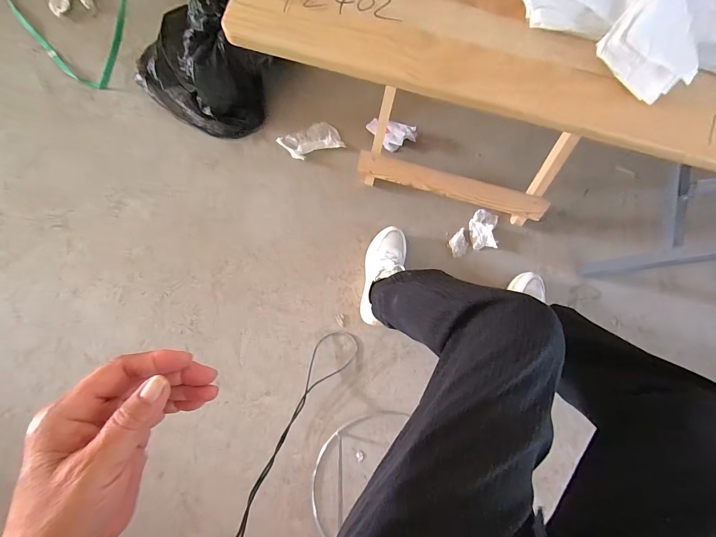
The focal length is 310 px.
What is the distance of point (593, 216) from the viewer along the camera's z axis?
91.6cm

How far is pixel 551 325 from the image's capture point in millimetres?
351

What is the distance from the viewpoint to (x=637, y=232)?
86.9cm

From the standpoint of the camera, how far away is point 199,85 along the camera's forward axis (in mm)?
738

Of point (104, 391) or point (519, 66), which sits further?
point (519, 66)

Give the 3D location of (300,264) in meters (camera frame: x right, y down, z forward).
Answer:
(-0.152, -0.012, 0.818)

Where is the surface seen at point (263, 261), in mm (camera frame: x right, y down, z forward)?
(-249, -18, 813)

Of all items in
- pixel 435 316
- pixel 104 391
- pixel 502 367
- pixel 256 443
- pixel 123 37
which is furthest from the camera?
pixel 123 37

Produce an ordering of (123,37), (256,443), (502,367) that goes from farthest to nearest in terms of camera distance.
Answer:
1. (123,37)
2. (256,443)
3. (502,367)

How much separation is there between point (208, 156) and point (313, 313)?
51.7 cm

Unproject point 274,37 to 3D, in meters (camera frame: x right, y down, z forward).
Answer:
(-0.088, -0.246, 0.328)

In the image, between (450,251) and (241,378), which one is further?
(450,251)

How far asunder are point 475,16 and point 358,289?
58.1 cm

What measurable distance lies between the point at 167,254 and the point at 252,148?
0.36m

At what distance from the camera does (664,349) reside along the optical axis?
808mm

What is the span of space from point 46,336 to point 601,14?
1179 mm

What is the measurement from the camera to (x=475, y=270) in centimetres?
84.3

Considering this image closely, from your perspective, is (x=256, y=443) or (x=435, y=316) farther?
(x=256, y=443)

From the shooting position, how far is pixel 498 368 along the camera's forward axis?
0.32m

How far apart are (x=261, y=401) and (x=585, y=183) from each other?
1072 mm

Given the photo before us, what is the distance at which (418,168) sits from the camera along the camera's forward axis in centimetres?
78.5

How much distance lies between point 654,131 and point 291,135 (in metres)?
0.76

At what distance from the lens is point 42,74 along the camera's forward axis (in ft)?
2.83
